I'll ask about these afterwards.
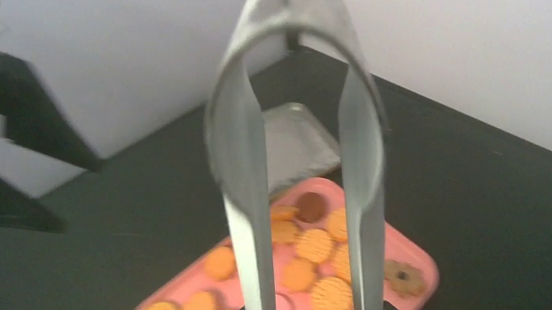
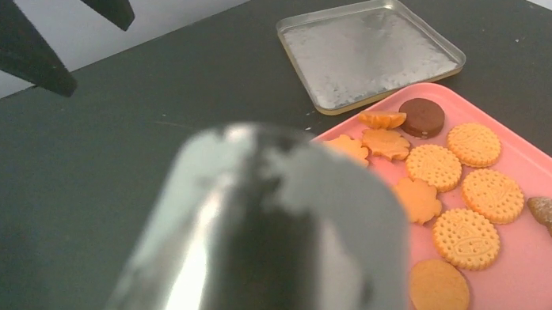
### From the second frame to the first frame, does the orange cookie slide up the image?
No.

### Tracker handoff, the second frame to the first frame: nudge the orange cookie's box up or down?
Down.

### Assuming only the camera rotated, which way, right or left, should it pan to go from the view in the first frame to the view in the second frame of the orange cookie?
Left.

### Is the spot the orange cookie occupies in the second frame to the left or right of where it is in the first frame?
Right.

